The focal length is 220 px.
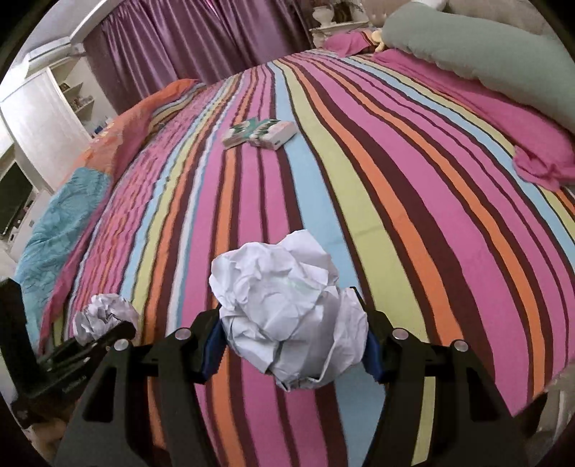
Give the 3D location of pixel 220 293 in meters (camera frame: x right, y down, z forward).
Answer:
(-0.030, 0.025, 0.088)

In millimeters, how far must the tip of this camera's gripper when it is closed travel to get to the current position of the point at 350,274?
58

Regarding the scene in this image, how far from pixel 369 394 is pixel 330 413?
0.029 m

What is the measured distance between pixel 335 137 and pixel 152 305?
12.61 inches

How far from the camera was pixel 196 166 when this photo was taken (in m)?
0.365

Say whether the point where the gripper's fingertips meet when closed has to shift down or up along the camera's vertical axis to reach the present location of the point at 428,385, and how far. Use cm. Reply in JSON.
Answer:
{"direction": "down", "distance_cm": 6.1}

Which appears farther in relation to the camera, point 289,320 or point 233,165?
point 233,165

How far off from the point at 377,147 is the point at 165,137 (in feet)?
2.239

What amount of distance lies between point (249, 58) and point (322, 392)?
8.446 ft

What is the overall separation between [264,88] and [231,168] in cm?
43.3

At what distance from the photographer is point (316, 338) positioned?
7.0 cm

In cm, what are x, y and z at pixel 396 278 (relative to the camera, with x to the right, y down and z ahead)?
(7.9, 3.2, 15.1)

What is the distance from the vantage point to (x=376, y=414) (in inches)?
3.97

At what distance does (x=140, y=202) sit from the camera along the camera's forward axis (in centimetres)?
37.5

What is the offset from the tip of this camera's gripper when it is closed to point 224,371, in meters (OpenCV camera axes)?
(-0.055, 0.072, 0.018)

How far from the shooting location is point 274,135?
0.291 m

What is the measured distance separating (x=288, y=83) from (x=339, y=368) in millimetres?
667

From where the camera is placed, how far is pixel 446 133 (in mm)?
224

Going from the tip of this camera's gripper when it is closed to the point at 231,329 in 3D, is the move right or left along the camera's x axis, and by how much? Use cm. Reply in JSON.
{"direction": "left", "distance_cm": 2.6}

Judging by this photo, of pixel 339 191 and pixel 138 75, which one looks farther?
pixel 138 75

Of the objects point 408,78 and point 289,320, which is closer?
point 289,320

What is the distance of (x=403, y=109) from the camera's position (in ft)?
0.945

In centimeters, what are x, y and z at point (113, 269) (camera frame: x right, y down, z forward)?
(-30.3, 5.8, 28.1)

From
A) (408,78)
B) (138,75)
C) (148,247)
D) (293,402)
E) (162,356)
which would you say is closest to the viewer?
(162,356)

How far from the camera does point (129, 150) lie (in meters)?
0.593

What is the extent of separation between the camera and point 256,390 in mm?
132

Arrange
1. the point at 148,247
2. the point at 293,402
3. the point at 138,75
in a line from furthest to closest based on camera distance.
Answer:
the point at 138,75, the point at 148,247, the point at 293,402
